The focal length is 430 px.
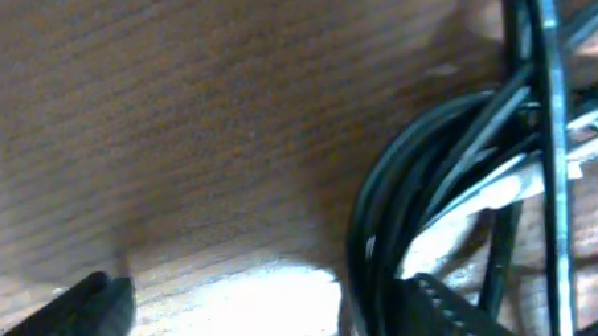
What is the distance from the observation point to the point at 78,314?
2.79 inches

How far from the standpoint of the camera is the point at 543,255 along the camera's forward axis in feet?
0.348

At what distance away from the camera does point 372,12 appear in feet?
0.274

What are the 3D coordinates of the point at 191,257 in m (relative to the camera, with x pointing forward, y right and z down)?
(0.098, -0.025, 0.020)

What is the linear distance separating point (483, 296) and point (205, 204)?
6.7cm

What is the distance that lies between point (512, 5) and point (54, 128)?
3.76 inches

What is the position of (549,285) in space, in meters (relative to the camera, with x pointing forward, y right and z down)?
(0.103, 0.056, 0.026)

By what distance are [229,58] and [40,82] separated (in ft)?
0.127

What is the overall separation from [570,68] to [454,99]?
0.025 m

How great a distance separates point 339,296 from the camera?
4.13 inches

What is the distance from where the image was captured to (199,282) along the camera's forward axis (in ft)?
0.329

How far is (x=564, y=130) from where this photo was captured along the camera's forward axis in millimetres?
87

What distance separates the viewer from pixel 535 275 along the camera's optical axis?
0.108 m

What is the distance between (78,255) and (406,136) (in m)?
0.077

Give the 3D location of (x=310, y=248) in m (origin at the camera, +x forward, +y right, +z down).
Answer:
(0.100, 0.002, 0.018)

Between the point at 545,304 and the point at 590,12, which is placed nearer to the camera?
the point at 590,12

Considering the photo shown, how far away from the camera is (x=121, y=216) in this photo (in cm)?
9.3

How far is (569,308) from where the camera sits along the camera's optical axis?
0.339 ft

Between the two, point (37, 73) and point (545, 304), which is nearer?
point (37, 73)

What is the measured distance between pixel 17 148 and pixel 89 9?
3.4cm
